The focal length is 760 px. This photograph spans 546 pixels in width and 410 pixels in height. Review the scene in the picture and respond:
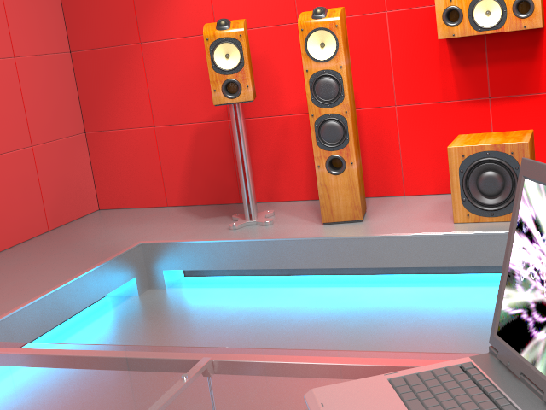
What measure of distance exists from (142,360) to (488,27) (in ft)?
9.28

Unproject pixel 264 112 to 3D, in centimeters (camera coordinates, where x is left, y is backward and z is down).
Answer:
(5, -434, -53)

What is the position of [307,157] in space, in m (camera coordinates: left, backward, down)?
(-0.20, -4.31, -0.27)

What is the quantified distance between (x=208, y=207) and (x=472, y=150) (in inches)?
70.4

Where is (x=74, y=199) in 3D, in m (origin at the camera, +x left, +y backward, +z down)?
(1.21, -4.71, -0.03)

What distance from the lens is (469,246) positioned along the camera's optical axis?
3272 millimetres

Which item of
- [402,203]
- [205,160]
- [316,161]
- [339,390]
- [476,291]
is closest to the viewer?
[339,390]

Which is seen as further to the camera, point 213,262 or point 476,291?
point 213,262

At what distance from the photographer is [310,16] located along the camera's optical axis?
356 centimetres

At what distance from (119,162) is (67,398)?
12.3ft

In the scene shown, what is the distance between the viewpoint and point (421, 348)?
109 inches

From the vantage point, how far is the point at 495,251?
323cm

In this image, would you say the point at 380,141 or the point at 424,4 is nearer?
the point at 424,4

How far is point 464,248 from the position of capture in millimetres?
3283

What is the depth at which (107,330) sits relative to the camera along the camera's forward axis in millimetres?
3451

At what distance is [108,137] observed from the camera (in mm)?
4773

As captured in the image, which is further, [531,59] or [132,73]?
[132,73]

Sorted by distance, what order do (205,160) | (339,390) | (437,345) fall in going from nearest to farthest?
(339,390), (437,345), (205,160)

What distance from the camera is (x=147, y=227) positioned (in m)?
4.24

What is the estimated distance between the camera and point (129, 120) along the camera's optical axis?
4.69m

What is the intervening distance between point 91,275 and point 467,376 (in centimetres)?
275

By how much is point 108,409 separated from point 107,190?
12.8 feet

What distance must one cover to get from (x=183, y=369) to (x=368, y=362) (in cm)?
29
